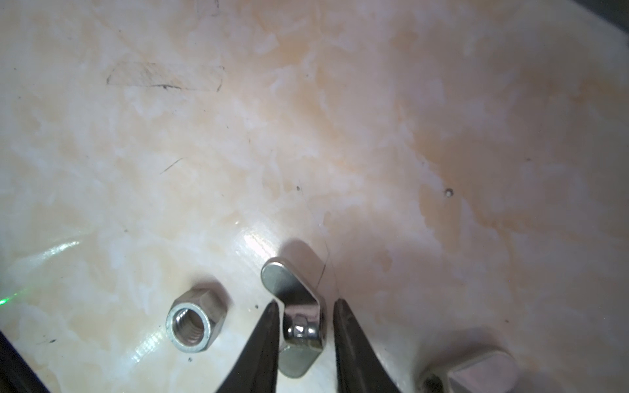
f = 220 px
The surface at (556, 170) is 0.0 cm above the table.
